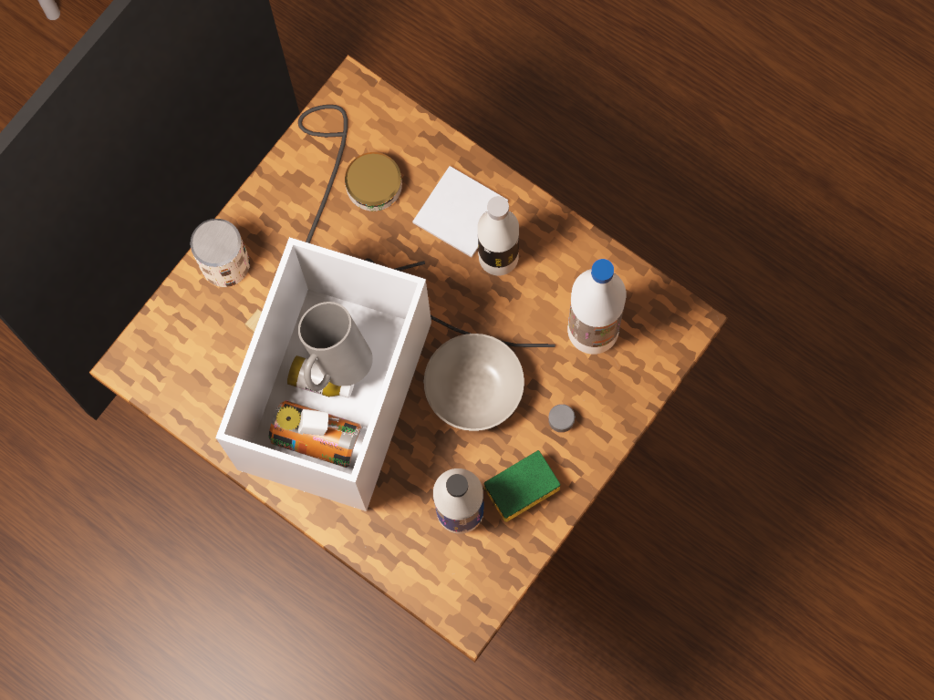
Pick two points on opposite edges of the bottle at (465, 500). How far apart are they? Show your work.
Physical span ≈ 6.7 cm
Edges: (434, 502), (483, 499)
Apparent span = sqrt((483 - 434)^2 + (502 - 499)^2) = 49 px
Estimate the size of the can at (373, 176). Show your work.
Physical span ≈ 9.0 cm
Edges: (373, 152), (373, 211)
Apparent span = 211 - 152 = 59 px
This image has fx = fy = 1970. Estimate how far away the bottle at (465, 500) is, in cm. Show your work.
Depth = focal length * physical span / apparent span = 1970 * 6.7 / 49 = 269.4 cm
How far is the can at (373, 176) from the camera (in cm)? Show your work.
Depth = focal length * physical span / apparent span = 1970 * 9.0 / 59 = 300.5 cm
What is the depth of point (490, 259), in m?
2.878
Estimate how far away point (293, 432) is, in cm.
282.3
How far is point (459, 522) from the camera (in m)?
2.759
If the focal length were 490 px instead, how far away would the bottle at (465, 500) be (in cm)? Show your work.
Depth = focal length * physical span / apparent span = 490 * 6.7 / 49 = 67.0 cm
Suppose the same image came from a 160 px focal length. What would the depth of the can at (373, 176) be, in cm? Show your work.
Depth = focal length * physical span / apparent span = 160 * 9.0 / 59 = 24.4 cm
